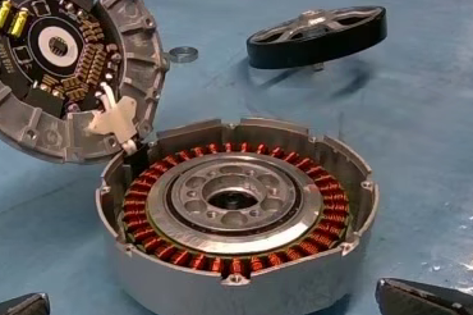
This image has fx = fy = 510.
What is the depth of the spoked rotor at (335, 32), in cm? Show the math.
Real size: about 7.9 cm
Edges: (246, 50), (387, 22)
Apparent size = sqrt((387 - 246)^2 + (50 - 22)^2) = 144 px
Depth = focal length * real size / apparent size = 510 * 7.9 / 144 = 28.0 cm
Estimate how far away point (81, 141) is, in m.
0.181
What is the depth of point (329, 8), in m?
0.383
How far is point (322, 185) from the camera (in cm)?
17.7
